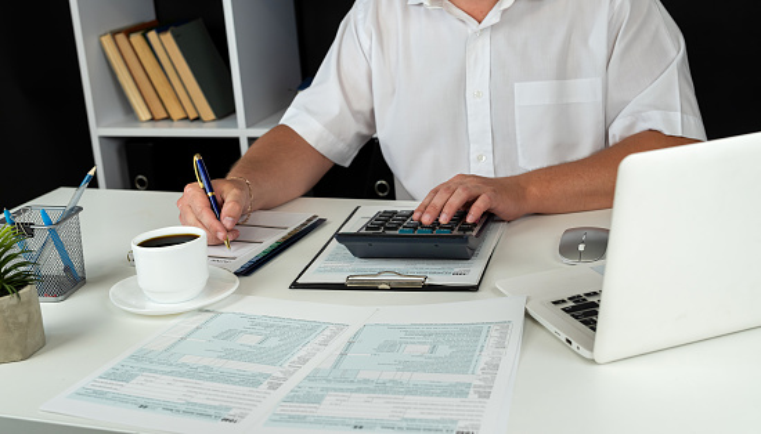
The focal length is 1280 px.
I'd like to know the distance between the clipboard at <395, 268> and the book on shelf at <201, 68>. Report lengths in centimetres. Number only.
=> 123
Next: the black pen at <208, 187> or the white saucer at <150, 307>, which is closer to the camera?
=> white saucer
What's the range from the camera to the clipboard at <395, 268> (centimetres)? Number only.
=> 153
